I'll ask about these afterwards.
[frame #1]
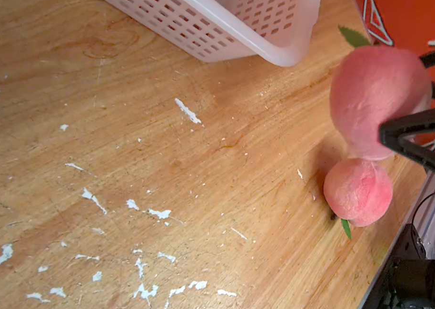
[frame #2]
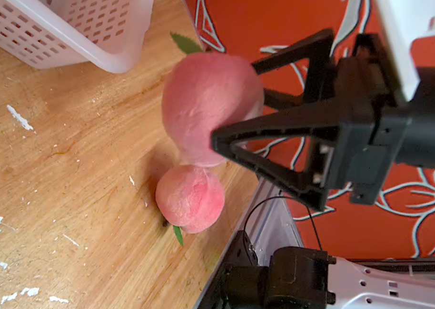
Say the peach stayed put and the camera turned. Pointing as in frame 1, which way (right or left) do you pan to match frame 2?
right
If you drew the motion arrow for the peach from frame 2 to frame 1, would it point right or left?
right
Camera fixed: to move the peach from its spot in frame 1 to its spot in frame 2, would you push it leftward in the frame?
yes
